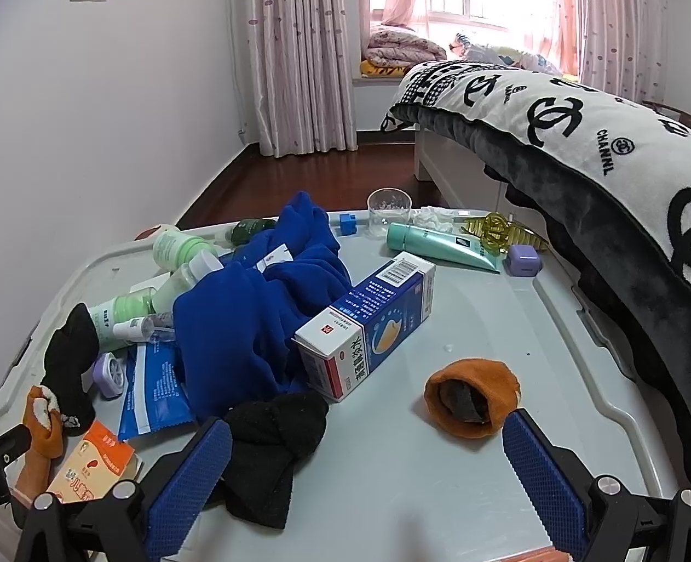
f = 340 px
Depth estimate for the knotted black sock at (271, 448), please. Measure in centimeters.
16.1 centimeters.

Do you think the blue-and-white box at (369, 328) or the grey storage-bin lid at (473, 328) is closer to the camera?
The blue-and-white box.

How far back from the lens is the blue garment at (254, 317) in centimeters?
19.6 centimeters.

How far into the scene is the black-and-white blanket at (638, 174), counting from the camera in centimeters?
20.6 centimeters.

Distance from the knotted black sock at (271, 448) to the blue garment at (254, 317) in centimeters?
7.7 centimeters.

